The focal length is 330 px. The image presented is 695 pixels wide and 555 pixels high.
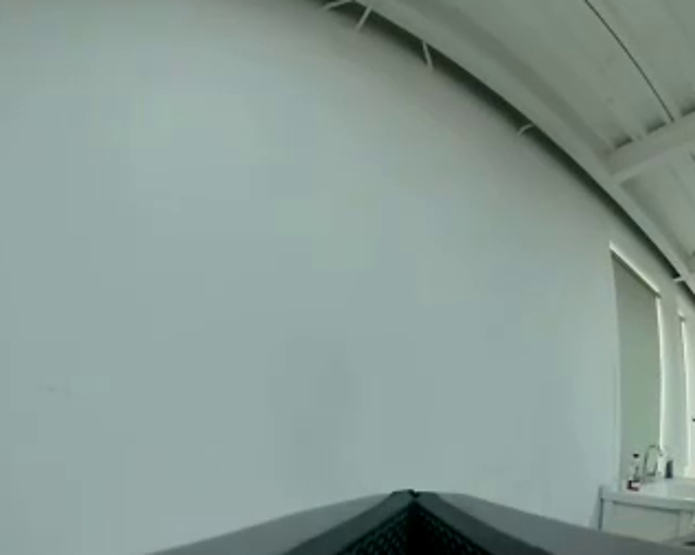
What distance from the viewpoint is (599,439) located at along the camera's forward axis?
123.9 centimetres

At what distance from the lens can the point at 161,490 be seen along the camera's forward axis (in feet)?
2.031

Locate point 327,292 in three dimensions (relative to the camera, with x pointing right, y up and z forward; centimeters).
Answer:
(-5.6, -4.2, 94.5)

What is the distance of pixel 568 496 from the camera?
1.047 m

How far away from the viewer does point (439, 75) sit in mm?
1547

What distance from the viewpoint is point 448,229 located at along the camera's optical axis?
1215mm

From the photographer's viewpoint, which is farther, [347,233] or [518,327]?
[518,327]

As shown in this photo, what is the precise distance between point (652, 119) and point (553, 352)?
1626 mm

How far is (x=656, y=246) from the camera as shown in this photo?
234.5cm

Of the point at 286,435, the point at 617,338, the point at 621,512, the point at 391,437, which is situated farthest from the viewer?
the point at 617,338

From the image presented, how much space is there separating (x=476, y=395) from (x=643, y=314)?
2.528 m

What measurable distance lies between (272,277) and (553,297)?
1271mm

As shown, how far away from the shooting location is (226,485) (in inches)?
26.57

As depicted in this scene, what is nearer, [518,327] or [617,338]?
[518,327]

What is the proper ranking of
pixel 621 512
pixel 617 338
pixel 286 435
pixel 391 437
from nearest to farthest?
pixel 286 435 < pixel 391 437 < pixel 621 512 < pixel 617 338

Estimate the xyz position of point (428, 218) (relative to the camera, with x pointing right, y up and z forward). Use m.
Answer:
(0.290, 0.222, 1.193)

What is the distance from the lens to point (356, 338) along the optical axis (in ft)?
3.059

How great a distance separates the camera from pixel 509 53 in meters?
1.472

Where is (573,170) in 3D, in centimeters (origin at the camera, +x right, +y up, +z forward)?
(148.4, 79.3, 191.4)

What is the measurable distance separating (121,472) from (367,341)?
0.698 metres

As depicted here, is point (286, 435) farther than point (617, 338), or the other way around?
point (617, 338)

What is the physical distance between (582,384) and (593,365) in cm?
17.6

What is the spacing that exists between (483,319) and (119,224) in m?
1.164
